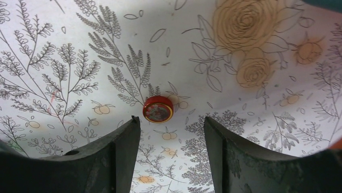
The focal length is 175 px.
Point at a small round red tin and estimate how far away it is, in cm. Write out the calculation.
Position in the image: (158, 109)
Opposite edges: (143, 109), (173, 109)
Span in the image = 173 − 143 = 30 px
Physical span ≈ 2.5 cm
Distance from the camera = focal length × physical span ÷ span in the image = 175 × 2.5 ÷ 30 = 14.6 cm
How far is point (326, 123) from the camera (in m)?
0.18
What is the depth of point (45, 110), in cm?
14.9
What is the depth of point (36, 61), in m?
0.12
